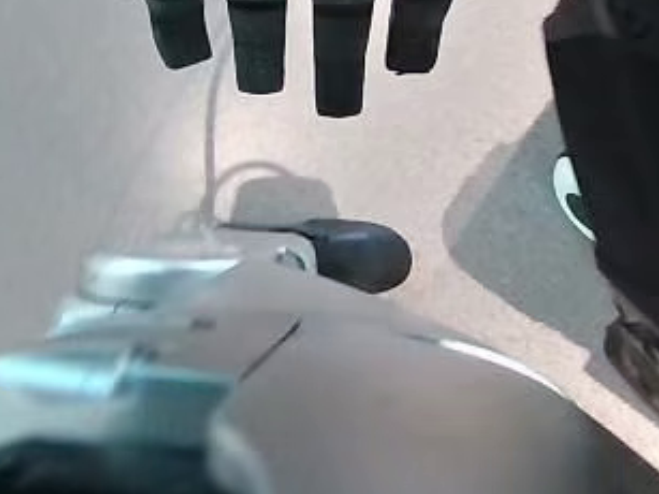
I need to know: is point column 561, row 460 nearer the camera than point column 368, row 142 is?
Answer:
Yes
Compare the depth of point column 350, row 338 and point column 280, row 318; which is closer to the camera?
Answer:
Point column 350, row 338
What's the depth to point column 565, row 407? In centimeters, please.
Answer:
11.6 centimeters
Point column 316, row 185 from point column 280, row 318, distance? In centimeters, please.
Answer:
45.4 centimeters
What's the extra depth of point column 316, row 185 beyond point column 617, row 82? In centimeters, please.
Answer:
53.5 centimeters
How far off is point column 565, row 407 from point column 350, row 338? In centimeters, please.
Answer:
3.9 centimeters
